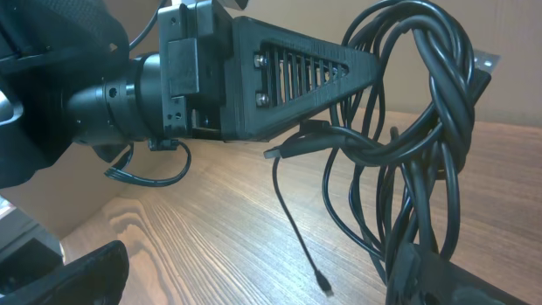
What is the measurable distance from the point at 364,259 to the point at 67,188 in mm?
845

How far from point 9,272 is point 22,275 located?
0.08 meters

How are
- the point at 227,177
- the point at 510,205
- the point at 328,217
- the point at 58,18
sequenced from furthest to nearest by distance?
1. the point at 227,177
2. the point at 328,217
3. the point at 510,205
4. the point at 58,18

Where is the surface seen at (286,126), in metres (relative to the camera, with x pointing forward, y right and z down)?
(0.162, 0.009, -0.015)

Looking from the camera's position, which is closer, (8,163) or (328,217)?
(8,163)

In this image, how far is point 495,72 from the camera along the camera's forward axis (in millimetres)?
503

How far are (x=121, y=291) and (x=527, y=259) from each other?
46.7cm

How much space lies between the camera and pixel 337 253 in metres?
0.46

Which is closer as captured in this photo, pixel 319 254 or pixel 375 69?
pixel 375 69

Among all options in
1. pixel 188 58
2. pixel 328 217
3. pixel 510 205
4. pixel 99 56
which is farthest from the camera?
pixel 328 217

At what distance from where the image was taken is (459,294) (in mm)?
68

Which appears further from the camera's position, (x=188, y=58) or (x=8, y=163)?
(x=8, y=163)

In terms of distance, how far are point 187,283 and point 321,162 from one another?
1.225 ft

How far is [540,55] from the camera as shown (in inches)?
17.60

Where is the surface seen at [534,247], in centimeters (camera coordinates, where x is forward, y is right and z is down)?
(36.7, 33.8, 12.2)

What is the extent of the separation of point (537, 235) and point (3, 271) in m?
2.66

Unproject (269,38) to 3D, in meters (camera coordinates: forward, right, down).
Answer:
(0.152, -0.001, -0.061)

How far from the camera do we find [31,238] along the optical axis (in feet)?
6.28

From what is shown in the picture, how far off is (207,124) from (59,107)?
110mm

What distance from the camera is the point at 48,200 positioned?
0.81 meters

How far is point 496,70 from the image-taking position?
0.50m

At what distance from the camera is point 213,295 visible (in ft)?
1.62

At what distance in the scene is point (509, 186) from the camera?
17.26 inches
